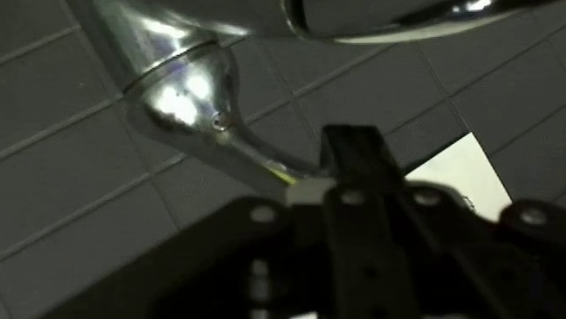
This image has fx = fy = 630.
> How far off is the lever at pixel (256, 157) from whoever took this picture? Use a full sentence.
In this image, the depth of the lever at pixel (256, 157) is roughly 24.3 centimetres.
> What depth would a depth sensor at the camera report for point (199, 251)? Use a full sentence.
The z-distance from the camera to point (199, 251) is 10.7 centimetres.
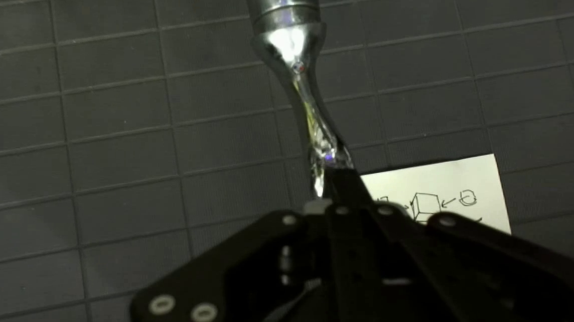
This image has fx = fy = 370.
> How far off is point (403, 313) from whoever took this picture? Use a full sentence.
In this image, the depth of point (403, 313) is roughly 8.3 centimetres.
> What depth would a depth sensor at the camera report for the lever at pixel (314, 109)? Use a full sentence.
The z-distance from the camera to the lever at pixel (314, 109) is 20.9 centimetres.
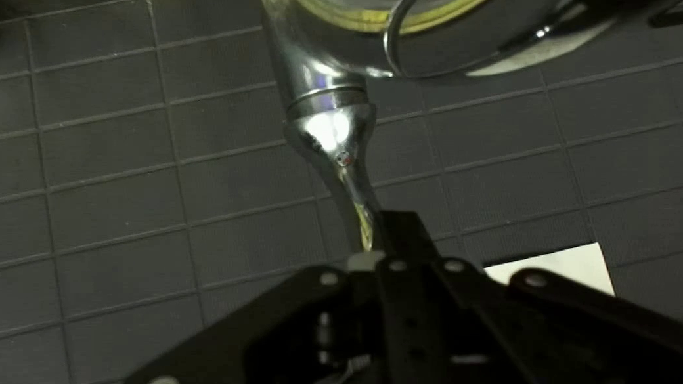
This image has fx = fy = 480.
> How far off is point (245, 65) from whoever took this picture? Use a full sentence.
In this image, the depth of point (245, 65) is roughly 37.3 centimetres.
> What depth would a depth sensor at the camera report for point (544, 54)? Use a full sentence.
The z-distance from the camera to point (544, 54) is 12.3 centimetres.
